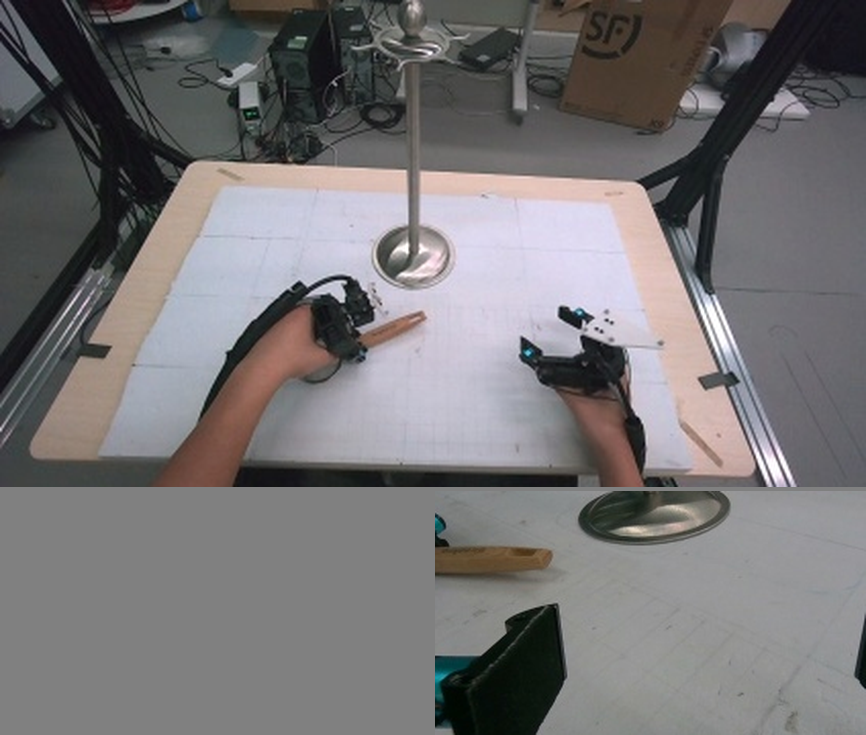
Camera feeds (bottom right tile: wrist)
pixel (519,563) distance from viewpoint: 25 centimetres.
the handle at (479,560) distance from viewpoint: 26 centimetres.
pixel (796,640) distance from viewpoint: 18 centimetres.
